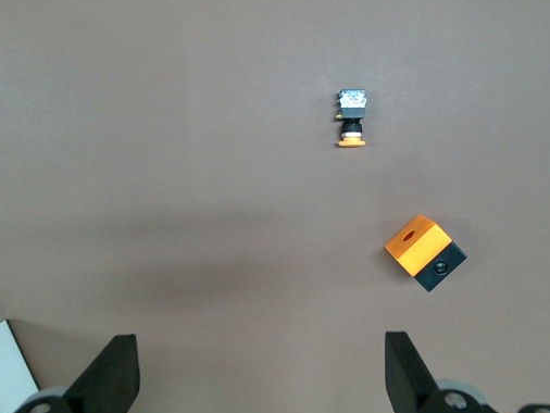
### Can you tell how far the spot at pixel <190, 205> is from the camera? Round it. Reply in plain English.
The spot at pixel <190, 205> is at a depth of 25 in.

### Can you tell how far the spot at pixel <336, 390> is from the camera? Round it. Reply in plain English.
The spot at pixel <336, 390> is at a depth of 26 in.

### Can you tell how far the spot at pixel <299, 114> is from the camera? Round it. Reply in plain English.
The spot at pixel <299, 114> is at a depth of 24 in.

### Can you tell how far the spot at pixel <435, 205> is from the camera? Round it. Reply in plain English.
The spot at pixel <435, 205> is at a depth of 24 in.

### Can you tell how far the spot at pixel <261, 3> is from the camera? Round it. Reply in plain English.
The spot at pixel <261, 3> is at a depth of 23 in.

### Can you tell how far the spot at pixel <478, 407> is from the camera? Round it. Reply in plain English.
The spot at pixel <478, 407> is at a depth of 4 in.

